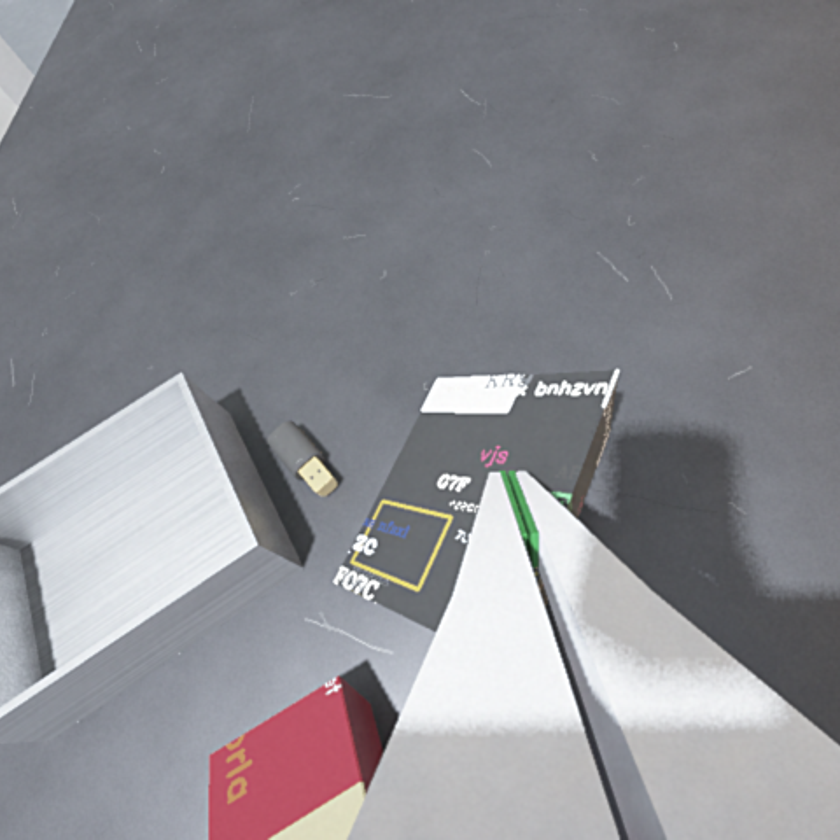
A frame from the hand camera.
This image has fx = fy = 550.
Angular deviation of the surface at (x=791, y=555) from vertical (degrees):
90
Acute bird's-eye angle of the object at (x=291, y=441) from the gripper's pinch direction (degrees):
50
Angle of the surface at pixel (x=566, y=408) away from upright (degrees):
60
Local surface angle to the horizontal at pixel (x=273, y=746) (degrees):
25
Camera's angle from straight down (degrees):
31
